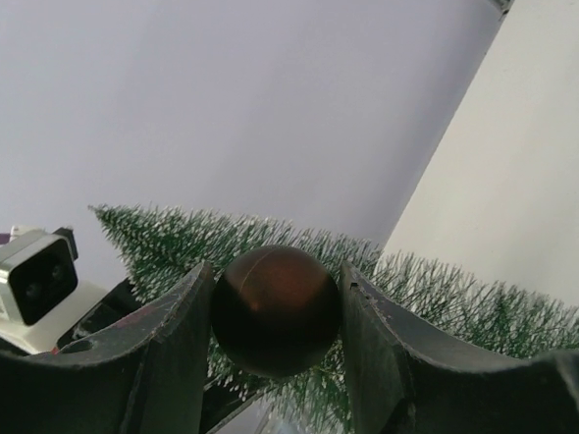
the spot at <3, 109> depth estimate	48.7 centimetres
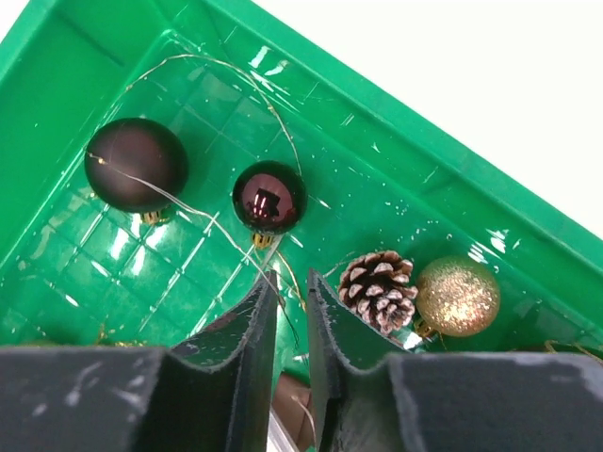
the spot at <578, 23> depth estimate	19.5 centimetres
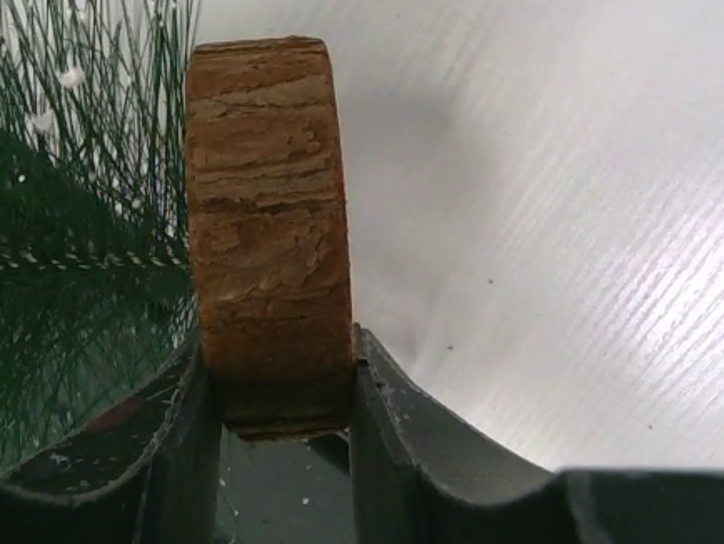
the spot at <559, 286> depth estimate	20.6 centimetres
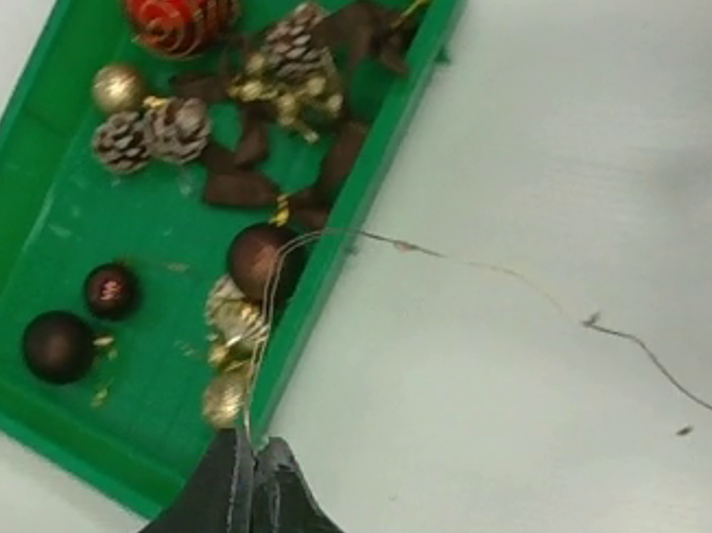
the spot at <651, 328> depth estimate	47.0 centimetres
